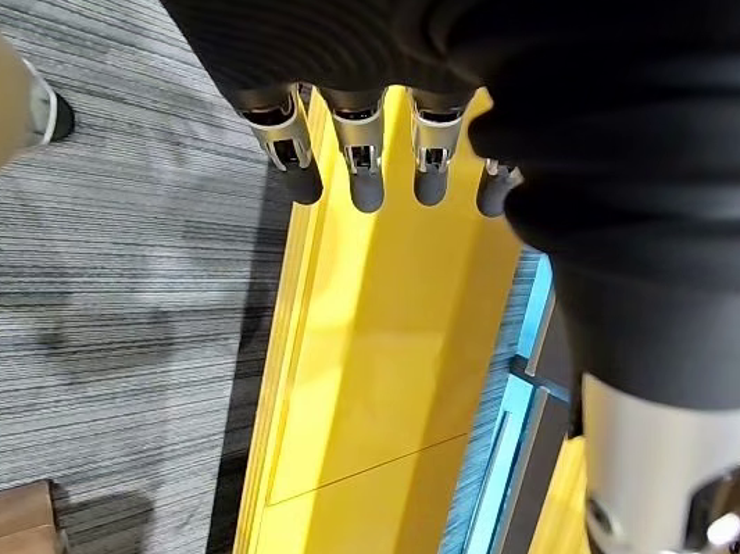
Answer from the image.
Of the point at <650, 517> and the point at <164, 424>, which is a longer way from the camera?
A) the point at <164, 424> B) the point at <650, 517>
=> A
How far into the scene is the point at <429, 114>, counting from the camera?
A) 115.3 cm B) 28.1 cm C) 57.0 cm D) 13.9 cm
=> D
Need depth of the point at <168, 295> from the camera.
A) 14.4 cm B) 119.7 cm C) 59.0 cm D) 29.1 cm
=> C
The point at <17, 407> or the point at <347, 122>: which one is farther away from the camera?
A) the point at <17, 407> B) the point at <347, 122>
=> A
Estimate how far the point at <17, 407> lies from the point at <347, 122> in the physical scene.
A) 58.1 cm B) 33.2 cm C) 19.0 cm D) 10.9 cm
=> A
